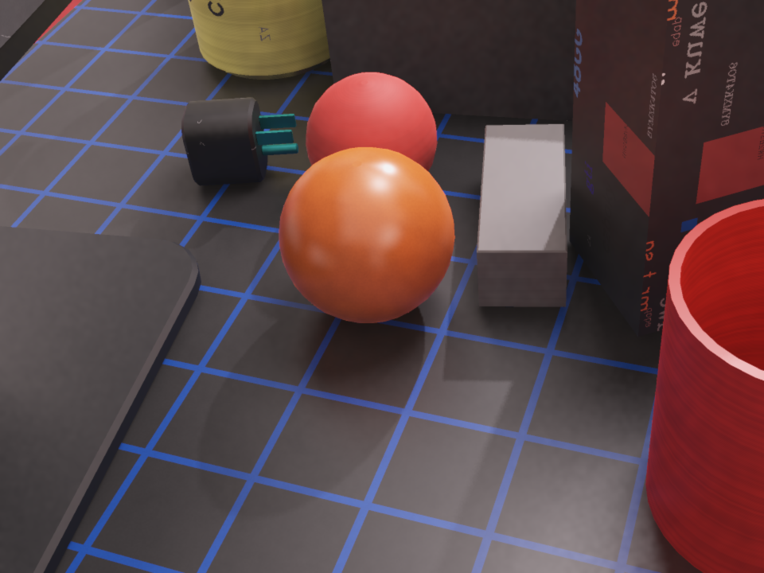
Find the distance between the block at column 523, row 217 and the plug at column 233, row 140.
14.0 cm

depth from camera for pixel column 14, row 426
38.4 cm

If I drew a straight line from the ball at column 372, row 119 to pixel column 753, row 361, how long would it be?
17.7 cm

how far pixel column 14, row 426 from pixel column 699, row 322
23.9 cm

